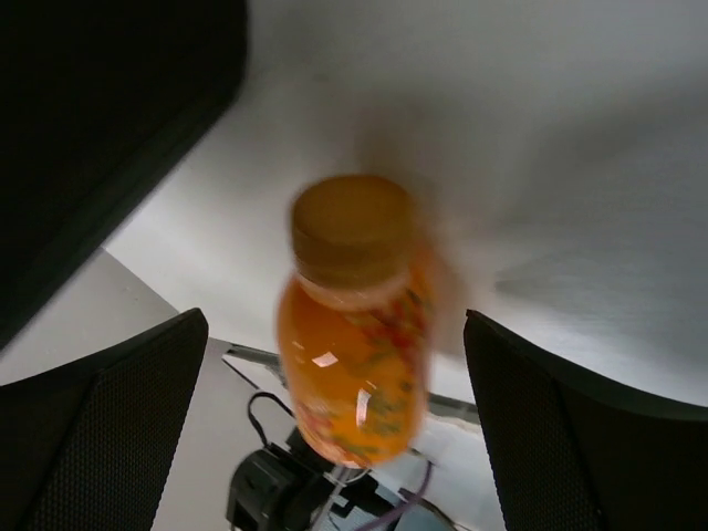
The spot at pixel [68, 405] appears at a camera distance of 3 inches.
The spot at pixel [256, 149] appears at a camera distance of 7 inches.
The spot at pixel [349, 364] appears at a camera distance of 6 inches.
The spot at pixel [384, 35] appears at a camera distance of 4 inches.
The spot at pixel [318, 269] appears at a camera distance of 5 inches.
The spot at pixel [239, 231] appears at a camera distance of 10 inches.
